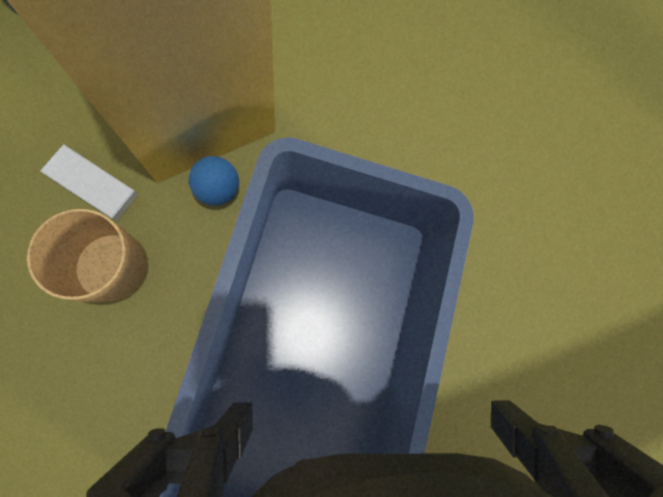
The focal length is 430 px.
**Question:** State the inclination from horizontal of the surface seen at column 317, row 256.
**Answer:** 0°.

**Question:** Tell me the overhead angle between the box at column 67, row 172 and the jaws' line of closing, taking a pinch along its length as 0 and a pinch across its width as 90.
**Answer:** 33°.

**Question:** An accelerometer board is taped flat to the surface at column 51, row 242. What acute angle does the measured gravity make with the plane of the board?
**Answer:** 1°.

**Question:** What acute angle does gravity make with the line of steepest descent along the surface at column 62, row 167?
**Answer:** 90°.

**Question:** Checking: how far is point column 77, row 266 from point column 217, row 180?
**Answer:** 10 cm.

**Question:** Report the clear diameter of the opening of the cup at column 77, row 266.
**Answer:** 4 cm.

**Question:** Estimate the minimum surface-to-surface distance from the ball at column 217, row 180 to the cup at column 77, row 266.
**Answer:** 4 cm.

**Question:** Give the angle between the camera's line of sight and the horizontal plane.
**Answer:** 77°.

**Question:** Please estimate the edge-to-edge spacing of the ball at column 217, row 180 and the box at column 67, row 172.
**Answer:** 3 cm.

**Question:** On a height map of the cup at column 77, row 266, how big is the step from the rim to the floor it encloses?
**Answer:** 4 cm.

